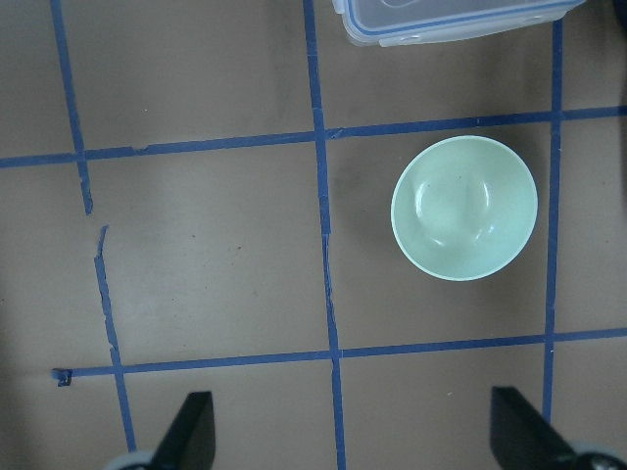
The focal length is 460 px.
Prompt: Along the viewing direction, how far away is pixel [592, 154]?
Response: 18.2 inches

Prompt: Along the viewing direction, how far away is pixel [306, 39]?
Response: 17.4 inches

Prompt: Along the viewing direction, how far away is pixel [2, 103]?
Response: 17.9 inches

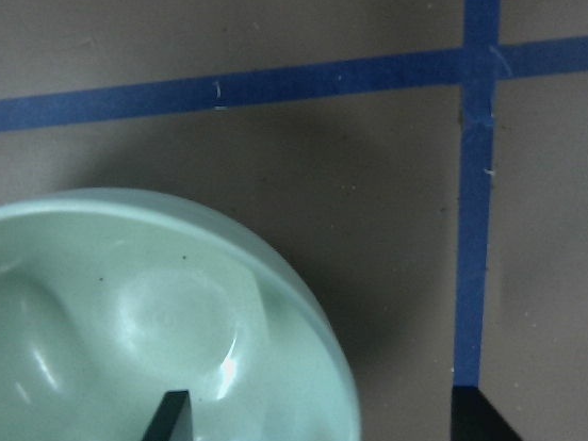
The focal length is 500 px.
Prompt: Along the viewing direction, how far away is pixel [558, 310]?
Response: 7.0 inches

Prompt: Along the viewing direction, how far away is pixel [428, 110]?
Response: 6.0 inches

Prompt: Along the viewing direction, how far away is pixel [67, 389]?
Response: 7.1 inches

